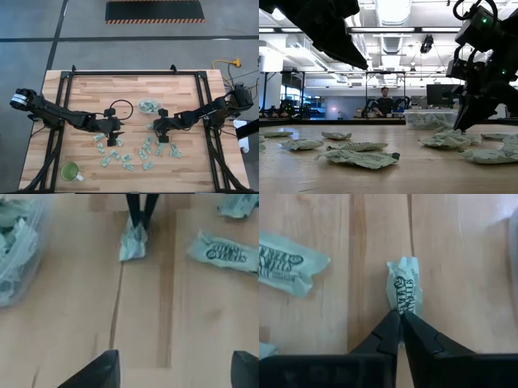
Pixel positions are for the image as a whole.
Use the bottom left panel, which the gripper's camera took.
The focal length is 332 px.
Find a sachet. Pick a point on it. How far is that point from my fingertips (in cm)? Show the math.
Where the fingertips would meet: pixel (177, 365), depth: about 11.0 cm
Sachet: pixel (134, 241), depth: about 28.8 cm
Forward = object depth - fingertip depth = 28.8 - 11.0 = 17.8 cm
Right of the fingertips: about -2.1 cm
Down from the fingertips: about -7.6 cm
Straight-line distance = sqrt(forward^2 + right^2 + down^2) = sqrt(17.8^2 + (-2.1)^2 + (-7.6)^2) = 19.5 cm
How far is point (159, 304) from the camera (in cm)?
26.2
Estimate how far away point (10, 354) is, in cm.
25.5
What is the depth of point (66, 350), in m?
0.252
